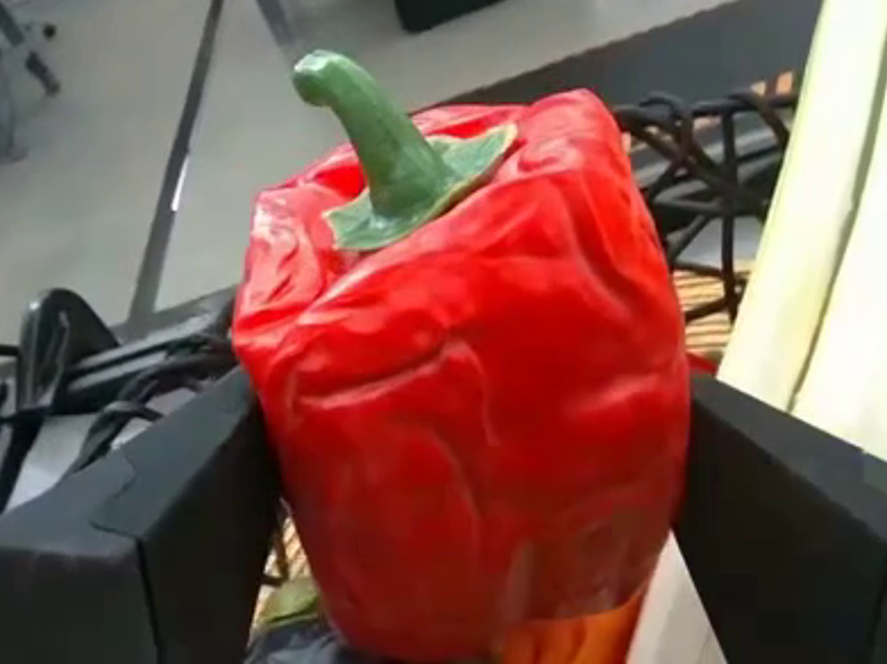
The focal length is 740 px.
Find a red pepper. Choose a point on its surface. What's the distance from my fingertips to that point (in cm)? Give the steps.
Where the fingertips would meet: at (469, 391), depth ≈ 11.0 cm
Red pepper: at (457, 322), depth ≈ 8.0 cm
Ahead = object depth - fingertip depth = 8.0 - 11.0 = -3.0 cm
Right of the fingertips ≈ -0.4 cm
Down from the fingertips ≈ -1.3 cm
Total distance = √(ahead² + right² + down²) = √((-3.0)² + (-0.4)² + (-1.3)²) = 3.3 cm
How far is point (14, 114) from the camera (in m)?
3.02
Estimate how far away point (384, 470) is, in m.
0.08
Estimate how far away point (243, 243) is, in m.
1.92
